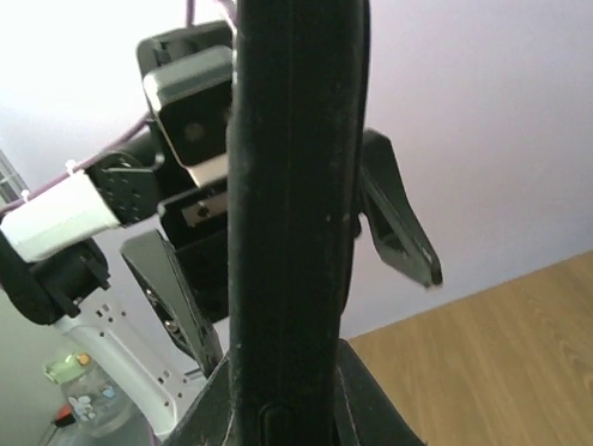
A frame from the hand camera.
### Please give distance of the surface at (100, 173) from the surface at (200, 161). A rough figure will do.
about 7 in

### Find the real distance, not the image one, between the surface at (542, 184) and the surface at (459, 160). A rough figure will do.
about 6 in

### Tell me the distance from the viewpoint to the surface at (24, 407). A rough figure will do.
about 40 in

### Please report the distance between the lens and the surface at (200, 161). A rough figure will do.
about 8 in

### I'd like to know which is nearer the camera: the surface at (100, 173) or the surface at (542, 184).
the surface at (100, 173)

